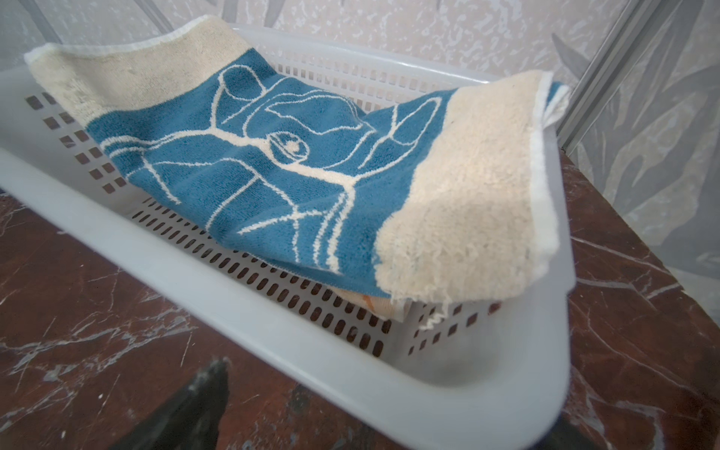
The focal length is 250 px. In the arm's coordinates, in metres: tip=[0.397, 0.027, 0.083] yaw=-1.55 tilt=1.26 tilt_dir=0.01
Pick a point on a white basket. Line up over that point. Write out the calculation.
White basket: at (463, 397)
Where the gripper would land: (342, 417)
Gap right in the picture ≈ 0.028 m
Gap up in the picture ≈ -0.016 m, ignoring height (the point only appears above the landing spot because of the viewpoint)
Picture right, in the arm's axes = (cos(yaw), sin(yaw)) = (cos(-1.55), sin(-1.55)) = (0.021, -1.000)
Picture up, in the arm's axes = (-sin(yaw), cos(yaw)) = (1.000, 0.021)
Move = gap right × picture right + gap up × picture up = 0.028 × (0.021, -1.000) + (-0.016) × (1.000, 0.021) = (-0.015, -0.028) m
Target = tip + move = (0.397, 0.027) + (-0.015, -0.028) = (0.382, -0.001) m
Distance to move = √((-0.015)² + (-0.028)²) = 0.032 m
Lined up before moving (within 0.02 m)? 0.032 ≥ 0.02, so no
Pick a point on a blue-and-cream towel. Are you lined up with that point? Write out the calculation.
Blue-and-cream towel: at (398, 203)
Where the gripper would land: (342, 417)
Gap right in the picture ≈ 0.020 m
Gap up in the picture ≈ 0.053 m
Picture right, in the arm's axes = (cos(yaw), sin(yaw)) = (cos(-1.55), sin(-1.55)) = (0.021, -1.000)
Picture up, in the arm's axes = (-sin(yaw), cos(yaw)) = (1.000, 0.021)
Move = gap right × picture right + gap up × picture up = 0.020 × (0.021, -1.000) + 0.053 × (1.000, 0.021) = (0.053, -0.019) m
Target = tip + move = (0.397, 0.027) + (0.053, -0.019) = (0.450, 0.008) m
Distance to move = √(0.053² + (-0.019)²) = 0.056 m
Lined up (within 0.02 m)? 0.056 ≥ 0.02, so no
